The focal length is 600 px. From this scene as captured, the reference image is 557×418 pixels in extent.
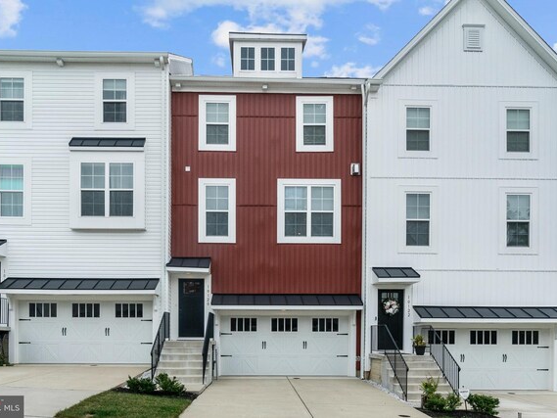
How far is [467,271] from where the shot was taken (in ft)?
61.8

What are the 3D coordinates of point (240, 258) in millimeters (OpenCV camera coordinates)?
(-1216, 1588, 19093)

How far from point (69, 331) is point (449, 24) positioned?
1531 centimetres

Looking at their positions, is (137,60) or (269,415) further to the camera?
(137,60)

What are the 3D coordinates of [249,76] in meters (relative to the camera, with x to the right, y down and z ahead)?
(-1.03, -4.65, 21.11)

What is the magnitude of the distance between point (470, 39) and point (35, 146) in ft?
46.1

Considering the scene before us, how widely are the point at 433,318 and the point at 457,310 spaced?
3.40ft

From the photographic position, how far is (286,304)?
18.3m

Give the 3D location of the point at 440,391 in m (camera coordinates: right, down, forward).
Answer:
(4.22, 4.73, 15.66)

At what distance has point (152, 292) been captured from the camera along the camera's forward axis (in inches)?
695

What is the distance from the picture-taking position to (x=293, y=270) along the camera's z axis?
19.2 m

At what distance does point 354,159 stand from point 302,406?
28.7 ft

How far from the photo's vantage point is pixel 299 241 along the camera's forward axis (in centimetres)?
1918

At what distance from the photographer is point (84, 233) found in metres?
18.4

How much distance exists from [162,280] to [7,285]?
15.0 ft

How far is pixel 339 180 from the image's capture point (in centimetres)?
1936

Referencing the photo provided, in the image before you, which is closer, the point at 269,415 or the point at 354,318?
the point at 269,415

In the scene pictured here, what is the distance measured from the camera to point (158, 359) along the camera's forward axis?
16.8 m

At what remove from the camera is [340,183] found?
1936 cm

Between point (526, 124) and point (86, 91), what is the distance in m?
14.0
